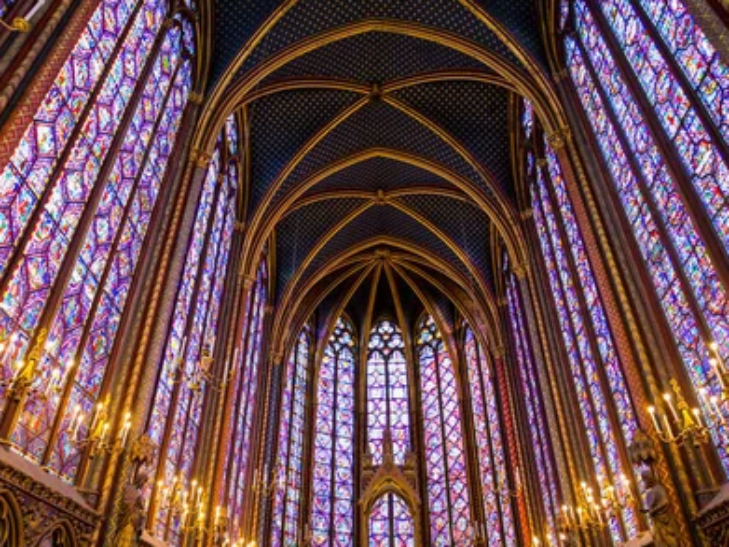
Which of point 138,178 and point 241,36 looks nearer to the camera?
point 138,178

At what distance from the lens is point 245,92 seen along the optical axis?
16.3 m

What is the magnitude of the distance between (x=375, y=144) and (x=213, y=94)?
23.2 feet

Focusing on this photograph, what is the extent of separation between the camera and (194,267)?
15.2 meters

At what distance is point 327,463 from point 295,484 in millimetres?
1766

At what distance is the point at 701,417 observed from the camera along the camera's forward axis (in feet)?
31.0

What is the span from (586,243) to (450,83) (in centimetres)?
842

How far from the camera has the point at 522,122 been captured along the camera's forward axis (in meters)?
18.8

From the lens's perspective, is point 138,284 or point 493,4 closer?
point 138,284

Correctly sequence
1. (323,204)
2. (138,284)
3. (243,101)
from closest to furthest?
(138,284)
(243,101)
(323,204)

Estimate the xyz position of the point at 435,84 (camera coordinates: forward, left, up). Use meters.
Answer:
(18.86, -2.25, 6.05)

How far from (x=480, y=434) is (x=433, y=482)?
9.04 feet

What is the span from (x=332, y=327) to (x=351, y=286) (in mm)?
2138

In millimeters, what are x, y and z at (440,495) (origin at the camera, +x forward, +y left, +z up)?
(24138, -3001, -8798)

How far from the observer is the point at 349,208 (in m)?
23.9

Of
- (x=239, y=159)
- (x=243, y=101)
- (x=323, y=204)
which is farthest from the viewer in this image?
(x=323, y=204)

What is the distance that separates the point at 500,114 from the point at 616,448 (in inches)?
433

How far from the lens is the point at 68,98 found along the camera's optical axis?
30.5ft

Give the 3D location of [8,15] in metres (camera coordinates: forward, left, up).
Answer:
(7.76, 4.87, 3.52)

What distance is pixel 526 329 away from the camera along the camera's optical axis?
19272 mm

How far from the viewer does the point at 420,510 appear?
76.5 ft

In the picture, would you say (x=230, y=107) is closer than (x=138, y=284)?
No

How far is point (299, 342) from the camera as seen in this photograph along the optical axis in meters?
27.0
